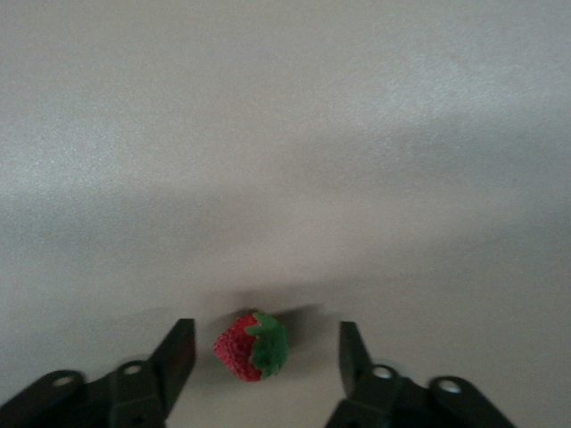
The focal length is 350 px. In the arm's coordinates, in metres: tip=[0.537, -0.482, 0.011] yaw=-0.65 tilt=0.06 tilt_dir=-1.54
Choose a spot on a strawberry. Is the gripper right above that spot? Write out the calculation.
Strawberry: pixel (252, 346)
Spot straight below the gripper: (266, 348)
Offset right in the image ≈ -0.006 m
Offset up in the image ≈ 0.005 m
Image right, in the arm's axes = (cos(yaw), sin(yaw)) = (cos(-0.65), sin(-0.65)) = (0.796, -0.605)
Image up, in the arm's axes = (-sin(yaw), cos(yaw)) = (0.605, 0.796)
Move = offset right · image right + offset up · image up = -0.006 · (0.796, -0.605) + 0.005 · (0.605, 0.796) = (-0.002, 0.008) m
New position = tip + move = (0.537, -0.482) + (-0.002, 0.008) = (0.535, -0.474) m
Distance to move = √((-0.002)² + 0.008²) = 0.008 m
Lined up (within 0.02 m)? 0.008 < 0.02, so yes
